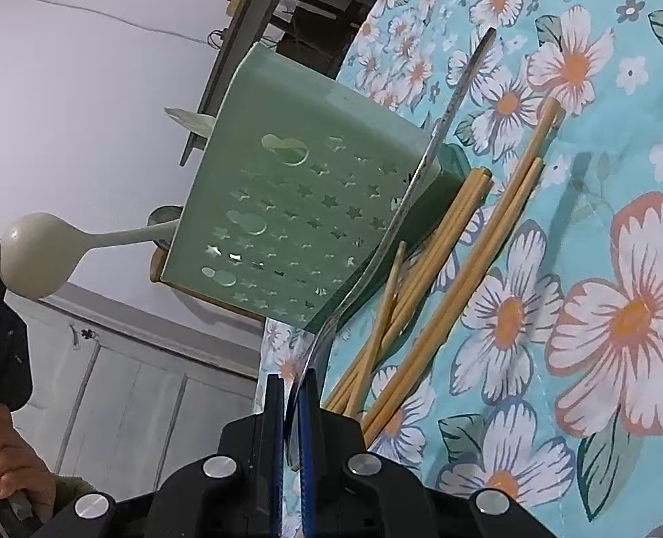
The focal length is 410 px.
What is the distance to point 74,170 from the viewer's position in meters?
1.479

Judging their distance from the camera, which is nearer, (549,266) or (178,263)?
(549,266)

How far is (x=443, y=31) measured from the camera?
30.7 centimetres

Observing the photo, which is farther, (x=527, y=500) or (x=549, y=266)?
(x=549, y=266)

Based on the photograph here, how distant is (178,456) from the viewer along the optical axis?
4.825ft

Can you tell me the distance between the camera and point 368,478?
74mm

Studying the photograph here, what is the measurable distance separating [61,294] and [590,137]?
174.0cm

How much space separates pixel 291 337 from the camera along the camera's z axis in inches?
15.53

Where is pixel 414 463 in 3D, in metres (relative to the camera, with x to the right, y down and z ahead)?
(0.041, 0.091, 0.176)

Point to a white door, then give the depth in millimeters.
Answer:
[76,380], 1395 millimeters

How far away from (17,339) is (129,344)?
1477 mm

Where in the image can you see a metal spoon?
(419, 170)

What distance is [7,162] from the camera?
1332mm

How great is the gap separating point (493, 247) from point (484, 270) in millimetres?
12

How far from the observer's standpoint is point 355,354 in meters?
0.272

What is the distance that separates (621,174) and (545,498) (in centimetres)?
11.7

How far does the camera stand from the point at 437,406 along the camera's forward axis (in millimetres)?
181

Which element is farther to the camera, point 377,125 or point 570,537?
point 377,125

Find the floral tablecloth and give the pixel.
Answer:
(661,245)

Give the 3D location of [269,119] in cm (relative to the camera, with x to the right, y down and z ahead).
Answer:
(-3.0, -7.6, 19.9)
